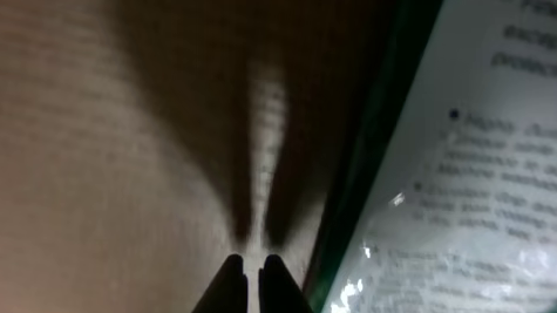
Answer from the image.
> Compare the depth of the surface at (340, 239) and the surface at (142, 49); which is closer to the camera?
the surface at (142, 49)
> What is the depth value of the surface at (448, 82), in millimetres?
approx. 66 mm
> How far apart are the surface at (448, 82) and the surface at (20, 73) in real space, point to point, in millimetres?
approx. 79 mm
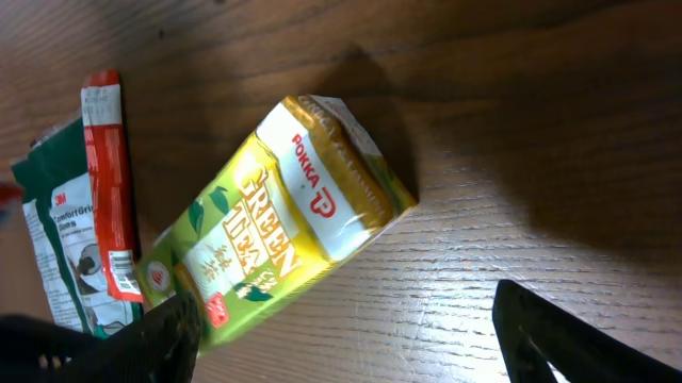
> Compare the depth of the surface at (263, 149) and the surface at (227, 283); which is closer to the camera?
the surface at (263, 149)
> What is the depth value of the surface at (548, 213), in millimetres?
approx. 113 mm
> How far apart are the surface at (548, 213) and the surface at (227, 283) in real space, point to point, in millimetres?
approx. 122 mm
